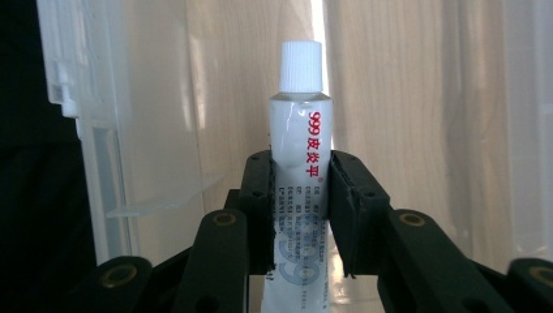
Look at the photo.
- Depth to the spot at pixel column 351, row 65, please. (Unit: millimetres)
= 183
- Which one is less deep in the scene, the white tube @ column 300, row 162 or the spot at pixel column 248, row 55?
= white tube @ column 300, row 162
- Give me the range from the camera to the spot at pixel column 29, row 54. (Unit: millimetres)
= 175
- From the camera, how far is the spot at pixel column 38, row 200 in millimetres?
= 178
